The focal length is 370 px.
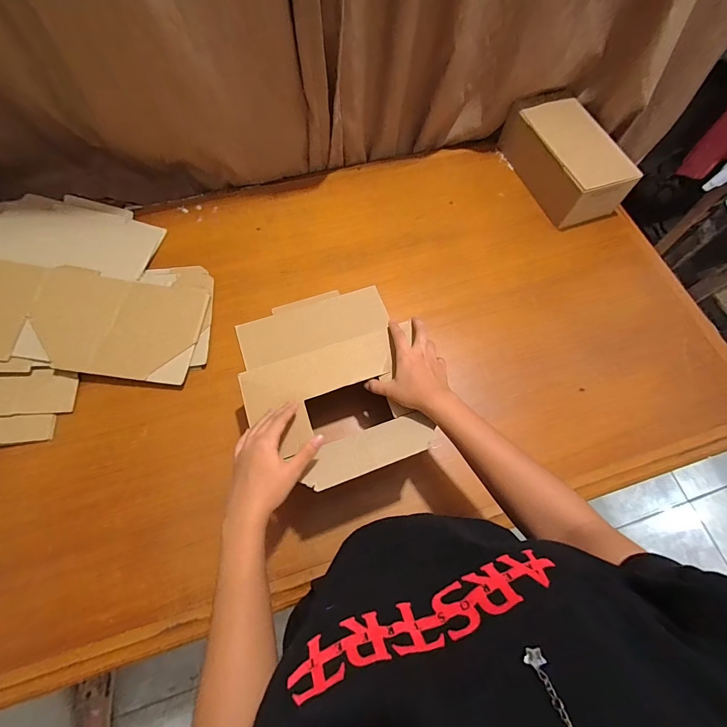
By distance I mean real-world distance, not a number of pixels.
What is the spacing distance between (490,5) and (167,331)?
76.1 centimetres

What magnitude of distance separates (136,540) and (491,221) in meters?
0.83

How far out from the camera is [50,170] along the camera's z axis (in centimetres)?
75.1

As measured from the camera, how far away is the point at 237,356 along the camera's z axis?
63.7cm

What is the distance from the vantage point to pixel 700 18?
23.63 inches

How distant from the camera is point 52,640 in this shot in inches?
18.83

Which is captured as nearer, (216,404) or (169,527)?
(169,527)

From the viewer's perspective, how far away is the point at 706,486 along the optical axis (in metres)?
1.26

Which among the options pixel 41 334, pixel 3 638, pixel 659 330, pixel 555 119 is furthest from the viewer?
pixel 555 119

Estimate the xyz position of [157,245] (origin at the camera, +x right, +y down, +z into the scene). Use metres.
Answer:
(-0.394, -0.225, 0.708)

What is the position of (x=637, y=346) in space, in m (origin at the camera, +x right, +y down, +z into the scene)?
(0.486, -0.029, 0.658)

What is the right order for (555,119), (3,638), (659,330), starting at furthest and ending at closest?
(555,119) → (659,330) → (3,638)

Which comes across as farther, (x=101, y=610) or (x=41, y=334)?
(x=41, y=334)

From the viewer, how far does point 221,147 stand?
26.66 inches

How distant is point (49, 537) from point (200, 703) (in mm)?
384

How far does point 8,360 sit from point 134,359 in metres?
0.18

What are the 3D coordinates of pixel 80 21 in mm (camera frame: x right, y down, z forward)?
(-366, -442, 480)

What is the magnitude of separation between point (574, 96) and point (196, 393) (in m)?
0.93

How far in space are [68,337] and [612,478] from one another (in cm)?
90.3

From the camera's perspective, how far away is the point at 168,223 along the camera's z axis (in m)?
0.73

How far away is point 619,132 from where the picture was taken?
74.4cm

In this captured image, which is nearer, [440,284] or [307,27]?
[307,27]

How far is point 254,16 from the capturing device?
50.8cm
